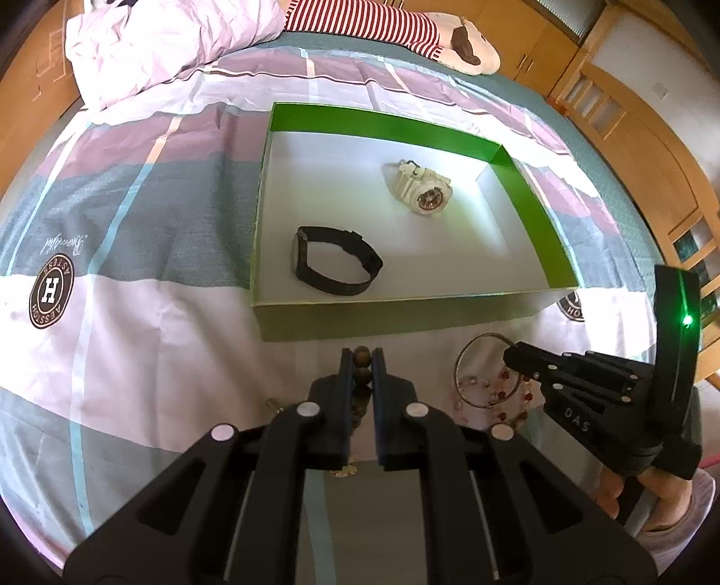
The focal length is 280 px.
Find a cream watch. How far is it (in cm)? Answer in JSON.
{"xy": [421, 188], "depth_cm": 25.5}
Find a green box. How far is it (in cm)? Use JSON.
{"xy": [532, 226], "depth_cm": 26.1}
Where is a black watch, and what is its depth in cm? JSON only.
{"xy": [338, 267], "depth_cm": 23.4}
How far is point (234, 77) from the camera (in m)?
0.35
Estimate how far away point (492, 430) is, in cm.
6.3
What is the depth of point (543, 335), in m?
0.26
